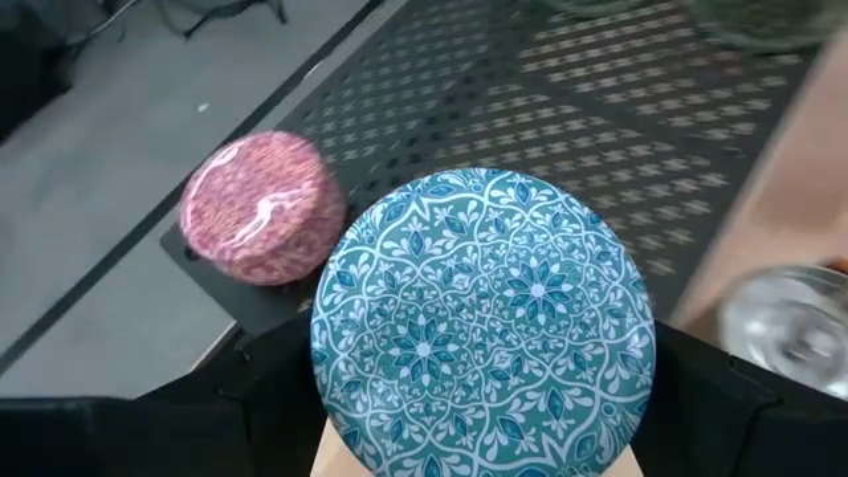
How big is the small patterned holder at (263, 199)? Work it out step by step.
Physical span ≈ 6.6 cm
Edges: (212, 156), (318, 263)
Apparent span = √((318 - 212)² + (263 - 156)²) = 151 px
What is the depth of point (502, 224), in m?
0.079
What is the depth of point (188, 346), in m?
1.268
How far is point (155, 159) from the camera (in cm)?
166.7
